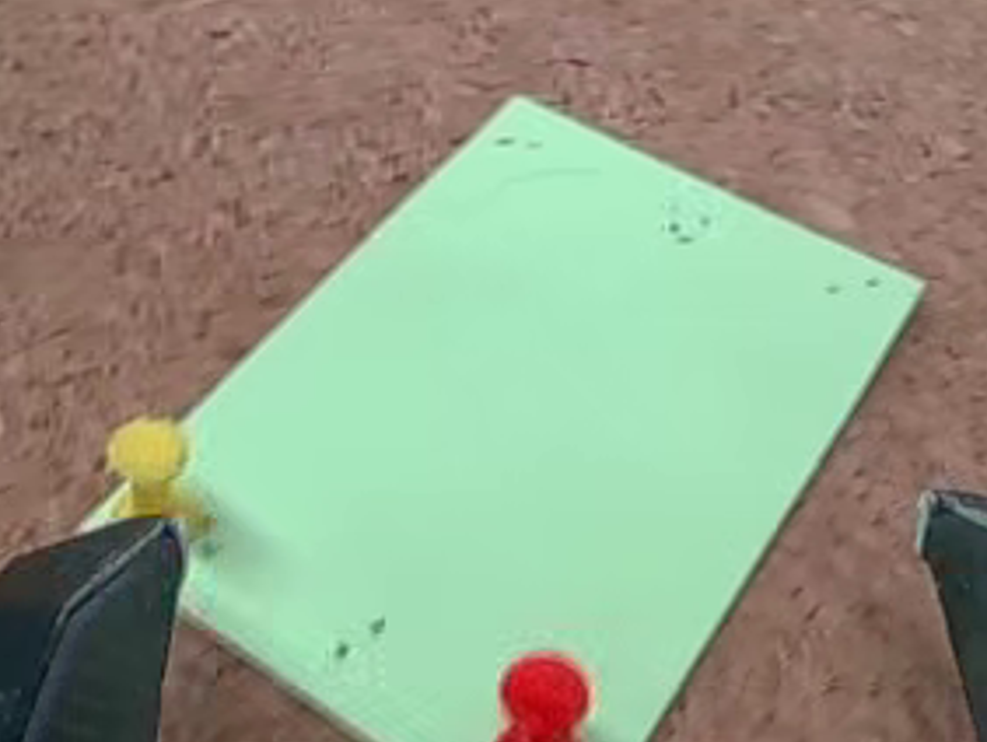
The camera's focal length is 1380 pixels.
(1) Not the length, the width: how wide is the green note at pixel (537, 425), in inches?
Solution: 2.0 inches.
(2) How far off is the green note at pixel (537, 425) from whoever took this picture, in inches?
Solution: 5.3 inches.
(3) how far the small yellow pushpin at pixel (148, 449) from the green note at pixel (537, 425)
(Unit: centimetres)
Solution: 3.9 centimetres.
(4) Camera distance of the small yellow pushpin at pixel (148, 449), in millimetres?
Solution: 115 millimetres.
